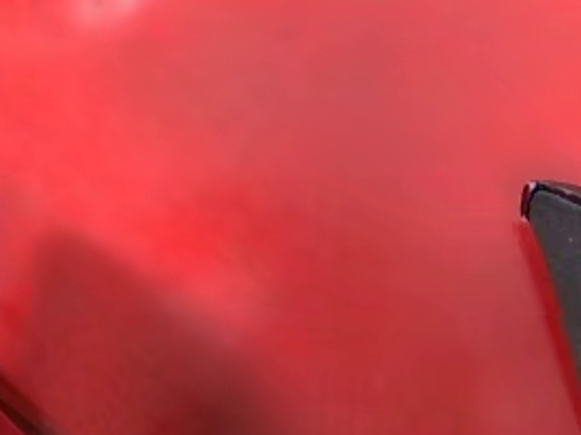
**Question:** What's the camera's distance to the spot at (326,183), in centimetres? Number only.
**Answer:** 11.5

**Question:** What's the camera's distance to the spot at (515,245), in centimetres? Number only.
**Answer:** 11.0

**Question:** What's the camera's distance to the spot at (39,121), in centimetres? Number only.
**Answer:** 12.3

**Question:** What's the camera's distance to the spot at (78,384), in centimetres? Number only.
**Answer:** 11.2

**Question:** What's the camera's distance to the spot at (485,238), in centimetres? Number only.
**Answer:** 11.0

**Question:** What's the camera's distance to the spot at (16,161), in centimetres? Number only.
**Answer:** 11.9

